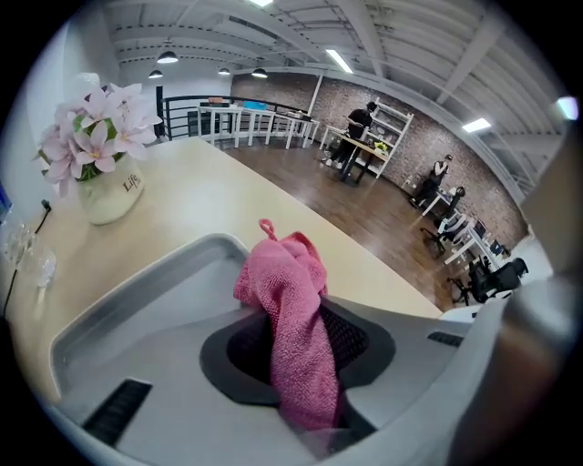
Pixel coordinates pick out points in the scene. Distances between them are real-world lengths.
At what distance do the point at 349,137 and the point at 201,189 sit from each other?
265.4cm

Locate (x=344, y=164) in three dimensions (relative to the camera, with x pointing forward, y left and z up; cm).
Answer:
(259.0, -108.1, 138.2)

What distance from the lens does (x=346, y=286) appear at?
16.8 cm

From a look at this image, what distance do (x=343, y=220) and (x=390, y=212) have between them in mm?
1375

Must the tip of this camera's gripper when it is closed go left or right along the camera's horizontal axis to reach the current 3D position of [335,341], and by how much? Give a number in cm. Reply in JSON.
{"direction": "right", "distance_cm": 2.0}

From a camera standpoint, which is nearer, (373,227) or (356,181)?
(373,227)

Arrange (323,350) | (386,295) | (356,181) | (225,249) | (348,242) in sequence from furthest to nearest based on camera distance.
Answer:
1. (356,181)
2. (348,242)
3. (386,295)
4. (225,249)
5. (323,350)

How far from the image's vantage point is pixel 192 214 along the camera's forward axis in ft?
0.588

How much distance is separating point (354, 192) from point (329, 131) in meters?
2.785

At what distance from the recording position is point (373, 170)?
355.2cm

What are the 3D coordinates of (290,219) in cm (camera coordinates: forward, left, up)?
(22.5, 0.4, 1.8)

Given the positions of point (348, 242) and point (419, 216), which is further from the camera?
point (419, 216)

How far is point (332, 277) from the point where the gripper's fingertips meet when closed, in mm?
77

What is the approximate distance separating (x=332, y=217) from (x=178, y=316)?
1703 mm

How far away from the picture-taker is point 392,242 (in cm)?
168.2

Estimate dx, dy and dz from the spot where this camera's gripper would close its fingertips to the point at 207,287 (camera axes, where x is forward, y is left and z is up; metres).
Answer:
(0.001, 0.088, 0.000)

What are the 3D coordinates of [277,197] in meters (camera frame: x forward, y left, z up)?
(0.260, 0.029, 0.065)

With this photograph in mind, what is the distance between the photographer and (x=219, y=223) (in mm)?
182

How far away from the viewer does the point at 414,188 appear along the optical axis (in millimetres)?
3360

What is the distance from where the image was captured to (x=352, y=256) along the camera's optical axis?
207mm

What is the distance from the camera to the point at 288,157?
2.661m

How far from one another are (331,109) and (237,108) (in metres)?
3.262

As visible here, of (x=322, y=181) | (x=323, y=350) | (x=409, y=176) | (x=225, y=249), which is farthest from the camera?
(x=409, y=176)

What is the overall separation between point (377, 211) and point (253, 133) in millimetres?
3503

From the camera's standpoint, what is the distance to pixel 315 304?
0.299 ft

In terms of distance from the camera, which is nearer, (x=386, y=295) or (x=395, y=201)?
(x=386, y=295)

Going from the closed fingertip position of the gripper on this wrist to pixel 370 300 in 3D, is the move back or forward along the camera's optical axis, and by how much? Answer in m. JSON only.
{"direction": "forward", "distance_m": 0.050}
